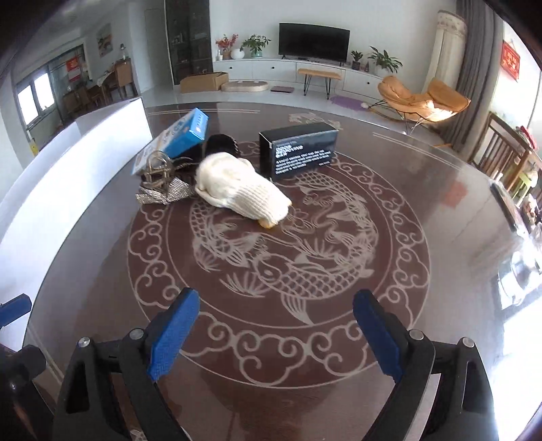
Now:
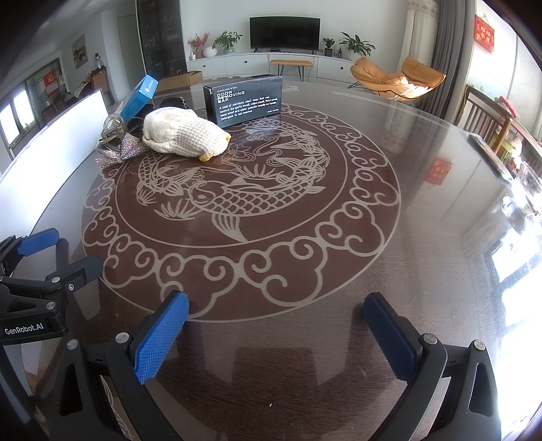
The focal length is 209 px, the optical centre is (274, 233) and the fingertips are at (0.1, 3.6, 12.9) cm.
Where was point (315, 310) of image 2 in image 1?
[361, 378]
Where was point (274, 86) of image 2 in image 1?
[330, 140]
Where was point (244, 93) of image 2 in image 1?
[302, 148]
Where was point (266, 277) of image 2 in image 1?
[327, 355]
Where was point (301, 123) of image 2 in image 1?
[351, 183]
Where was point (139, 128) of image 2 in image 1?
[186, 167]
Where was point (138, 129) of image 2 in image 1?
[185, 168]
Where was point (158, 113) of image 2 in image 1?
[215, 164]
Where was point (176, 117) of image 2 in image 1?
[236, 175]
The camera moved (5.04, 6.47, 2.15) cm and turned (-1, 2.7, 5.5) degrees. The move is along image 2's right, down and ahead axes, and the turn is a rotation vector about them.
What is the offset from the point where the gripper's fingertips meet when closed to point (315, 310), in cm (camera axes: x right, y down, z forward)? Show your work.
Same point in image 1: (361, 378)
Lens distortion: too large to triangulate
Depth ~ 11.5 cm
Right of the camera ~ 2.4 cm
Down from the camera ~ 4.5 cm
From the fingertips = (right, down, depth) - fingertips = (2.4, 4.5, 11.5) - (0.1, 3.6, 12.9) = (2.3, 0.9, -1.4) cm
If I closed now, would that point be between the fingertips? maybe
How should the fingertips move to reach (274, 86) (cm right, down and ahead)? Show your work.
Same point in image 1: (330, 140)
Lens distortion: too large to triangulate
Depth ~ 23.2 cm
Right of the camera ~ 0.0 cm
Down from the camera ~ -19.8 cm
From the fingertips = (right, down, depth) - fingertips = (0.0, -19.8, 23.2) - (0.1, 3.6, 12.9) = (-0.1, -23.4, 10.3) cm
If I closed now, would that point be between the fingertips? no
